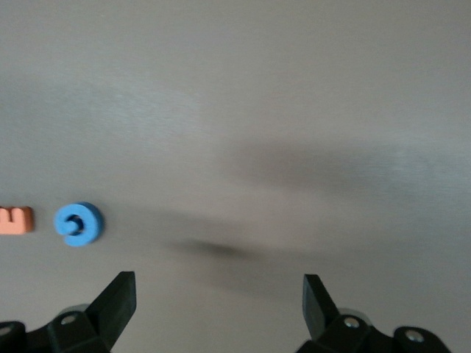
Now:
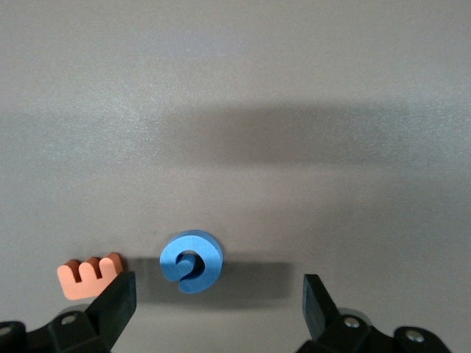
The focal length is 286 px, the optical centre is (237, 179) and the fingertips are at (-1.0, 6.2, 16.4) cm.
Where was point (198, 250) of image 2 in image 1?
[81, 216]
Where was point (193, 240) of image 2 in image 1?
[80, 208]
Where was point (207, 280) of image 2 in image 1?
[84, 239]
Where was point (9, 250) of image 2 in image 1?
out of view
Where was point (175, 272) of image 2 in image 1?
[63, 228]
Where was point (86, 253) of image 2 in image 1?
[7, 202]
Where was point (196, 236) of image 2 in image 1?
[83, 206]
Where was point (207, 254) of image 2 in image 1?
[87, 220]
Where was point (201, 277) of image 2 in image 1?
[80, 235]
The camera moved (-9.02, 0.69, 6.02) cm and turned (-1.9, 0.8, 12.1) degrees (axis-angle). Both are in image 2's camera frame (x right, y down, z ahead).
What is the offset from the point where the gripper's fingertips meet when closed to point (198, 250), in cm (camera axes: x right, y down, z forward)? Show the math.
Match in image 1: (81, 216)
Lens distortion: small
Corrected for the turn = (81, 216) rotated by (1.9, -0.8, -12.1) degrees = (87, 239)
Disparity in x = 87 - 198 = -111 px
Pixels from centre = 87 - 237 = -150 px
Depth = (focal length · move right - pixels from centre · move ahead) / disparity = (286 · (-9.02) - (-150) · 6.02) / (-111) = (-2579.72 - (-903)) / (-111) = -1676.72 / (-111) = 15.1 cm
Right of the camera = (x - centre x) · depth / focal length = (198 - 237) · 15.1 / 286 = -2.1 cm
Down from the camera = (y - centre y) · depth / focal length = (250 - 179) · 15.1 / 286 = 3.7 cm
From the fingertips = (right, down, depth) - fingertips = (-2.1, 3.7, 15.1) - (-1.0, 6.2, 16.4) = (-1.1, -2.5, -1.3) cm
Would closing now pinch that exact spot? no
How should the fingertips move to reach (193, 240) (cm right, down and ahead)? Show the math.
Match in image 1: (80, 208)
Lens distortion: small
Corrected for the turn = (80, 208) rotated by (1.9, -0.8, -12.1) degrees = (84, 231)
Disparity in x = 84 - 193 = -109 px
Pixels from centre = 84 - 237 = -153 px
Depth = (focal length · move right - pixels from centre · move ahead) / disparity = (286 · (-9.02) - (-153) · 6.02) / (-109) = (-2579.72 - (-921.06)) / (-109) = -1658.66 / (-109) = 15.2 cm
Right of the camera = (x - centre x) · depth / focal length = (193 - 237) · 15.2 / 286 = -2.3 cm
Down from the camera = (y - centre y) · depth / focal length = (240 - 179) · 15.2 / 286 = 3.2 cm
From the fingertips = (right, down, depth) - fingertips = (-2.3, 3.2, 15.2) - (-1.0, 6.2, 16.4) = (-1.3, -3.0, -1.2) cm
Would closing now pinch that exact spot? no
